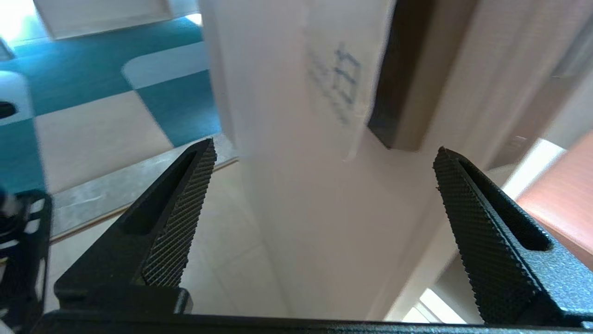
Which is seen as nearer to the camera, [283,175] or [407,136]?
[407,136]

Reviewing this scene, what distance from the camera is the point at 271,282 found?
3.213ft

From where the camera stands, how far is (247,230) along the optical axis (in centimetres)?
111.8

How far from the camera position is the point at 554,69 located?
4.72 inches

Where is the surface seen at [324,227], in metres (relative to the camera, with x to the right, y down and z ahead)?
(0.038, 0.081, 0.425)

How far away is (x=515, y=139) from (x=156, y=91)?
6.522ft

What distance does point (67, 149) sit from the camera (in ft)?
4.721

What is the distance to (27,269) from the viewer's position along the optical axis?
466 millimetres

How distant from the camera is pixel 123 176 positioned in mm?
1298

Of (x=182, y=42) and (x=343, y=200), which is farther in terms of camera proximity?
(x=182, y=42)

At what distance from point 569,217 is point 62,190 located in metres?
1.650

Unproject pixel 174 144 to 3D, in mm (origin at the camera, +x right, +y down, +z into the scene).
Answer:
(-612, -131, 1457)

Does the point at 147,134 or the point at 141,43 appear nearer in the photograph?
the point at 147,134

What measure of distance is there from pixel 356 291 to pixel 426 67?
11.88 inches

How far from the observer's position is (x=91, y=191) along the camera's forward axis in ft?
4.061

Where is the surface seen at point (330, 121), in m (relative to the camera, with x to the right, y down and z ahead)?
(0.019, -0.029, 0.177)

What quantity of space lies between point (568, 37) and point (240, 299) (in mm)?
999

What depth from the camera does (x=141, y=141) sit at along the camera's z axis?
4.857ft

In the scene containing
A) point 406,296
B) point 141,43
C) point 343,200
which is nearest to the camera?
point 406,296

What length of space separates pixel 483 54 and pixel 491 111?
2.6 cm

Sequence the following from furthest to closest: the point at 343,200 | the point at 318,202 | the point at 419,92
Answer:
the point at 318,202 > the point at 343,200 > the point at 419,92

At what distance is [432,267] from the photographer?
24.0cm

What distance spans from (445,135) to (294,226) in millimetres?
462
